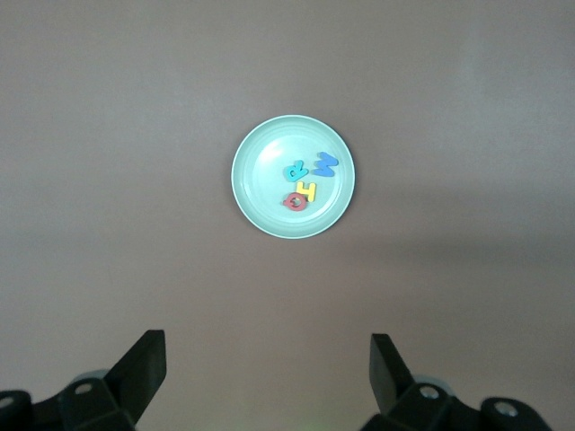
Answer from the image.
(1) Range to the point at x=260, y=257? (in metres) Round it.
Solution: 0.61 m
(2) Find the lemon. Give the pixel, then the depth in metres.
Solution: Can't see any lemon
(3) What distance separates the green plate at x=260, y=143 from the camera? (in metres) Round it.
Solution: 0.57 m
